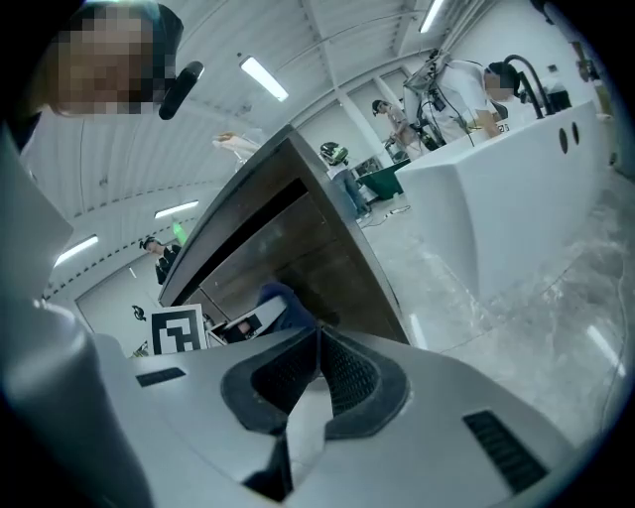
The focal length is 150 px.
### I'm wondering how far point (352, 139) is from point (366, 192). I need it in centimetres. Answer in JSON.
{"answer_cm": 135.8}

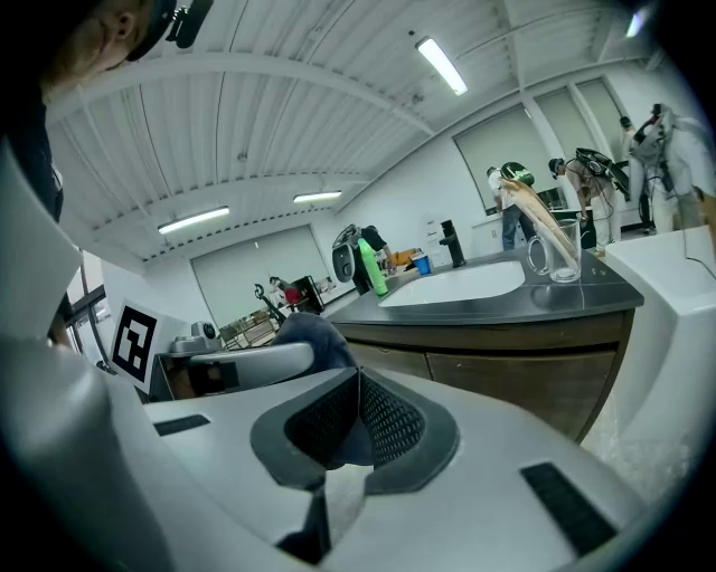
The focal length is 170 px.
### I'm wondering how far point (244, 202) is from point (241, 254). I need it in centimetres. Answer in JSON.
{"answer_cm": 144.1}

